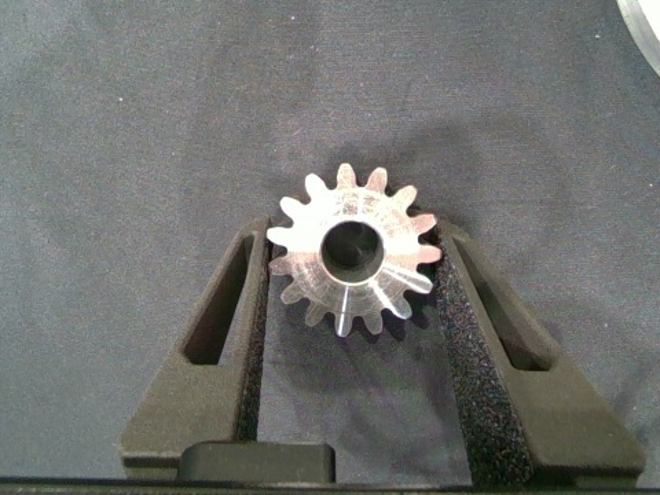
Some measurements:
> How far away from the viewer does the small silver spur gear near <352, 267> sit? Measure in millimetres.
around 120 mm
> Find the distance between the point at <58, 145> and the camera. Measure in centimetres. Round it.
around 13 cm
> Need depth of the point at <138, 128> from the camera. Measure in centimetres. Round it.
around 13 cm
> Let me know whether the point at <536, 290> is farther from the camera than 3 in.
yep
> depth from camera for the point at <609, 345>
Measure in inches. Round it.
around 5 in
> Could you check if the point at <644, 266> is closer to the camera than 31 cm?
yep
